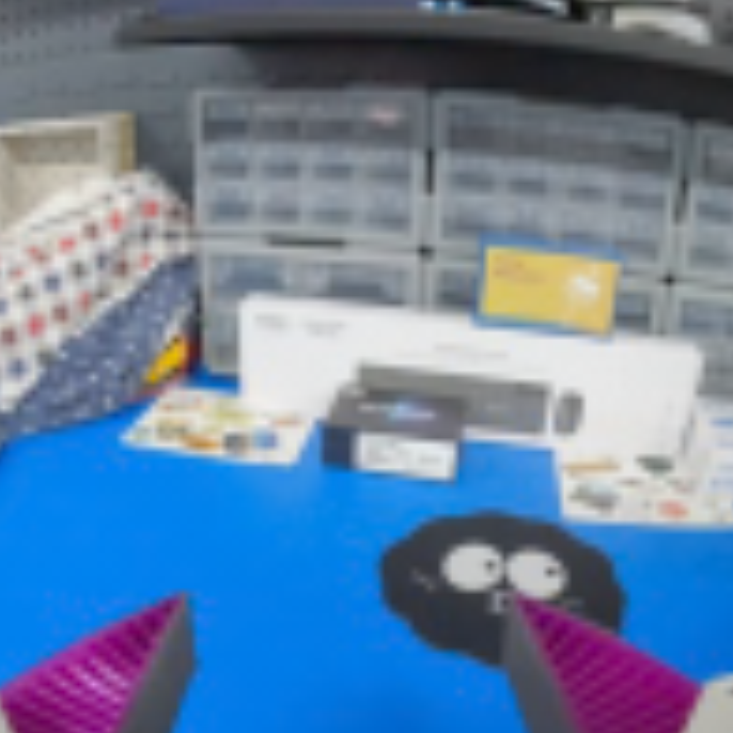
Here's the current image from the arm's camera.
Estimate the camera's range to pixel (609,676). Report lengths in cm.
11.3
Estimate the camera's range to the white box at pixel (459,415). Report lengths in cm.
71.0
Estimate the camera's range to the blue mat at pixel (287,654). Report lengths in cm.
45.7
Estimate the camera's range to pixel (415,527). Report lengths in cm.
61.0
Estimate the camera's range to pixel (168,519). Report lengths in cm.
60.3
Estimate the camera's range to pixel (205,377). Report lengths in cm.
89.3
